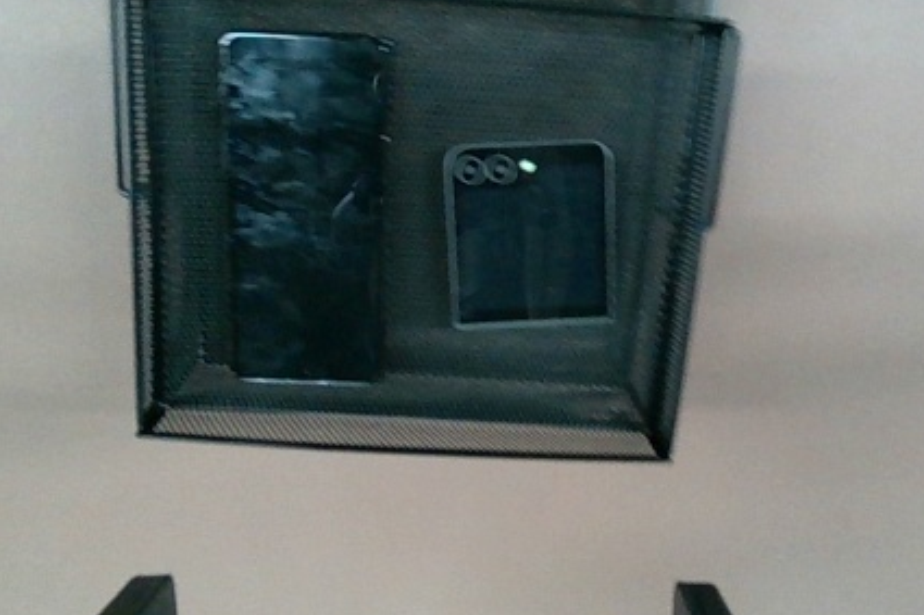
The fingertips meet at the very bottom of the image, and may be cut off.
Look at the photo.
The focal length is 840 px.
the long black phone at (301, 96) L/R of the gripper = left
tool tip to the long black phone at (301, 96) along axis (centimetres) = 21
